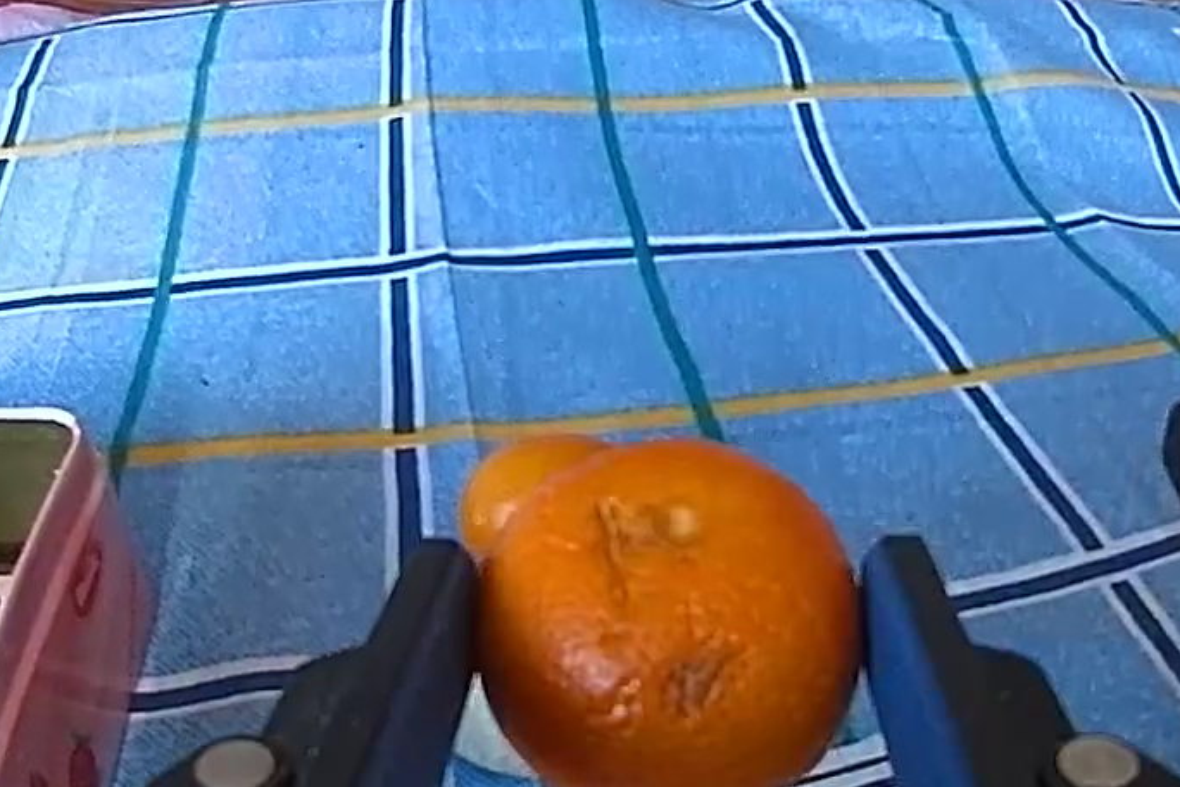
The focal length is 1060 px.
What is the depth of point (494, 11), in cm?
41.6
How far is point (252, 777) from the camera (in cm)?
7.5
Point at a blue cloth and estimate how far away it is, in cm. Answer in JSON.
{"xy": [521, 240], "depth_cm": 33.8}
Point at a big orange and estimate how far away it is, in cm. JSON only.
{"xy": [668, 656], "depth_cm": 10.3}
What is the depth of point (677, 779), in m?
0.102
